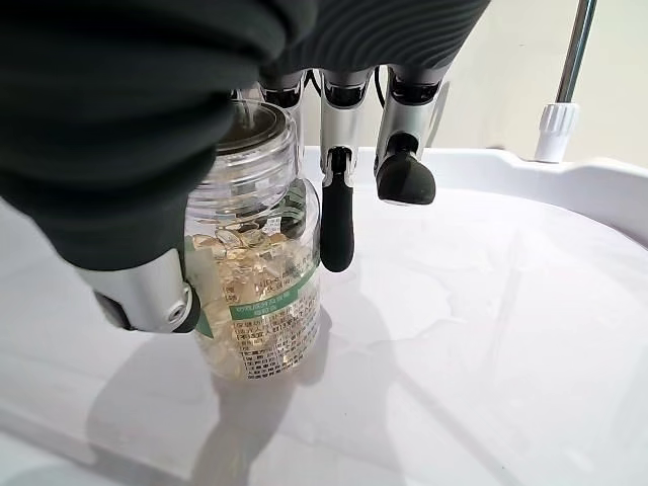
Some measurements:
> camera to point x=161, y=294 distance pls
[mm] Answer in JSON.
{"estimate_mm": 65}
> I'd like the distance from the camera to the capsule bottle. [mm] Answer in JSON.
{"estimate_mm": 96}
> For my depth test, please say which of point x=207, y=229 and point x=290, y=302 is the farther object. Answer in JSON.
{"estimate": "point x=290, y=302"}
